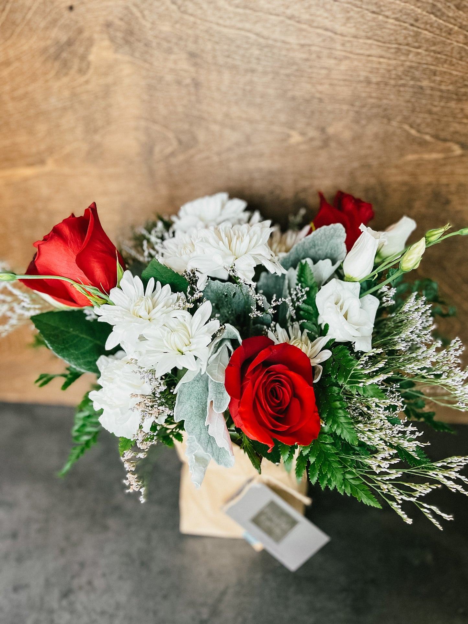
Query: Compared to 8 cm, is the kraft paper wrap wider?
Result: Yes
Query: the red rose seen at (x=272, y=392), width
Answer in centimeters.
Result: 7.0
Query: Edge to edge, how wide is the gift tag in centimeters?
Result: 4.4
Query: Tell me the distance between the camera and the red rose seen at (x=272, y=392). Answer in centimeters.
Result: 34.6
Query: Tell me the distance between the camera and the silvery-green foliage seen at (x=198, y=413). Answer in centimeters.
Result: 36.1
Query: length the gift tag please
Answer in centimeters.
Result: 8.9
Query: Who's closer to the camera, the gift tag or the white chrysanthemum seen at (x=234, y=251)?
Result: white chrysanthemum
